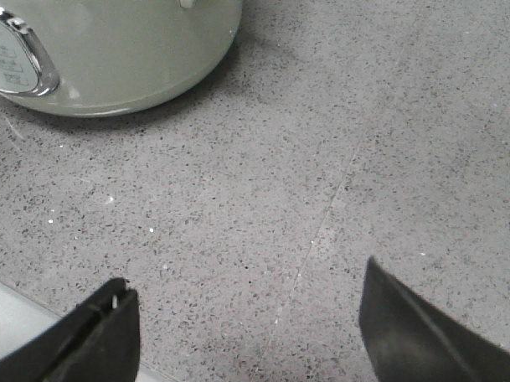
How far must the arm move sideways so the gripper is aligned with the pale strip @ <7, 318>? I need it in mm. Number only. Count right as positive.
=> -152
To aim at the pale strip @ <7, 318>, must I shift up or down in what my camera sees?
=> down
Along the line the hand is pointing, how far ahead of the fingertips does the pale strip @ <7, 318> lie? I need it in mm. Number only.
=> 122
